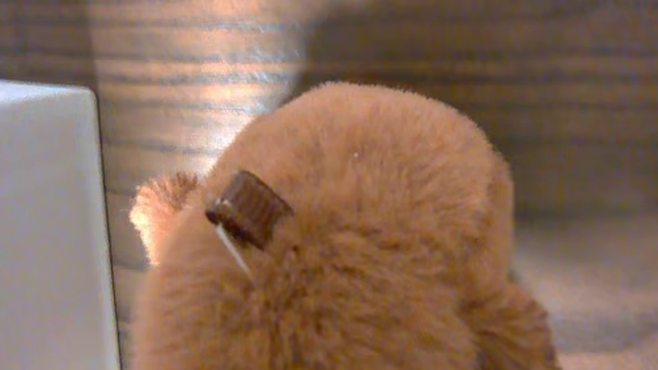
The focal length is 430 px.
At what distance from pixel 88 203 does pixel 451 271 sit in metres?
0.108

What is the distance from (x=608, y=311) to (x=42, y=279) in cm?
14.7

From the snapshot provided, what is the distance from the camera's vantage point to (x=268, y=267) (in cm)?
6.1

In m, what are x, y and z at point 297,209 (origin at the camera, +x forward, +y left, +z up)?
(0.064, 0.005, -0.004)

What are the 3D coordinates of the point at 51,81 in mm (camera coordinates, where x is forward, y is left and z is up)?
(118, 79, 30)

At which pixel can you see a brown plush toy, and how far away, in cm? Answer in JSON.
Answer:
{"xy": [353, 262], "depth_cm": 6.0}

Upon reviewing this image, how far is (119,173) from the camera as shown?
0.124 meters

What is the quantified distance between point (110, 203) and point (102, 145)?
0.059 feet

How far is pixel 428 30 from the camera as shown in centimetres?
9.7

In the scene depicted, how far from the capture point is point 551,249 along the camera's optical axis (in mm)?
108

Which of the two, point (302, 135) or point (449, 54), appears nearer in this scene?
point (302, 135)

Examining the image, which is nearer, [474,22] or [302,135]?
[302,135]

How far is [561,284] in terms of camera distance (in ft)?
0.362

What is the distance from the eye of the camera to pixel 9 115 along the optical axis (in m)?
0.094

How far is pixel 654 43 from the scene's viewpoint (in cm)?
9.0

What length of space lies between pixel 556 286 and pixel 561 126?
0.138 ft

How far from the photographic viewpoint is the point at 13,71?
4.69 inches

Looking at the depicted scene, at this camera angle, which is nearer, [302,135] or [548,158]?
[302,135]
